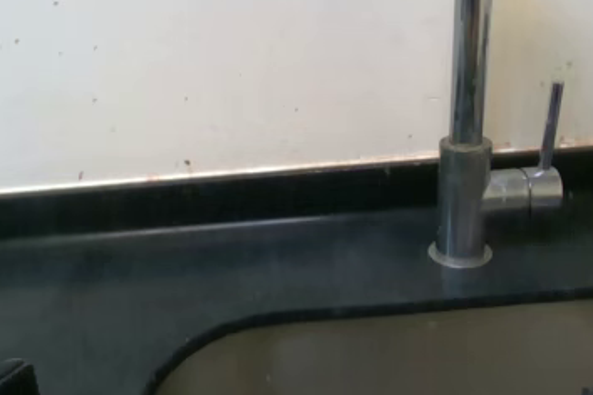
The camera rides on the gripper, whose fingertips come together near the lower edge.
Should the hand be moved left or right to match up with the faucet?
Right.
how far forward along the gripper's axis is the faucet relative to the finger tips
Roughly 11.4 inches.
